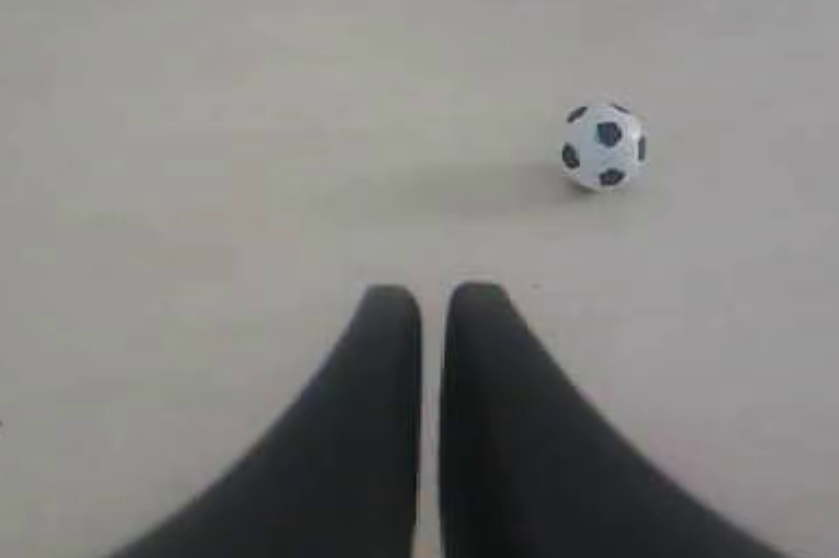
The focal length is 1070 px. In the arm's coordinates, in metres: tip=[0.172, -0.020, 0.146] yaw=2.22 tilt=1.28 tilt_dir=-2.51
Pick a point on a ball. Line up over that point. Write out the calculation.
Ball: pixel (604, 144)
Spot straight below the gripper: below the image
Offset right in the image ≈ 0.070 m
Offset up in the image ≈ 0.247 m
Image right, in the arm's axes = (cos(yaw), sin(yaw)) = (cos(2.22), sin(2.22)) = (-0.605, 0.797)
Image up, in the arm's axes = (-sin(yaw), cos(yaw)) = (-0.797, -0.605)
Move = offset right * image right + offset up * image up = 0.070 * (-0.605, 0.797) + 0.247 * (-0.797, -0.605) = (-0.239, -0.094) m
Target = tip + move = (0.172, -0.020) + (-0.239, -0.094) = (-0.067, -0.114) m
Length of the move = sqrt((-0.239)^2 + (-0.094)^2) = 0.257 m
Lined up to begin with (within 0.02 m)? 0.257 >= 0.02, so no
